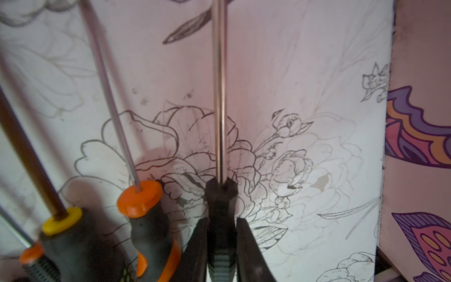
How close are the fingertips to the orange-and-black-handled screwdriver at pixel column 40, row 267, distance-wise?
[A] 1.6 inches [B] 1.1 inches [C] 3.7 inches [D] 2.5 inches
[C] 3.7 inches
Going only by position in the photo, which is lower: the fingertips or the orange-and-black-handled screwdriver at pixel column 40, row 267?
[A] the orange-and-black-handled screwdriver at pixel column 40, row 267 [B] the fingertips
[A] the orange-and-black-handled screwdriver at pixel column 40, row 267
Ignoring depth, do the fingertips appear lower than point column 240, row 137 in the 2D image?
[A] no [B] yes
[B] yes
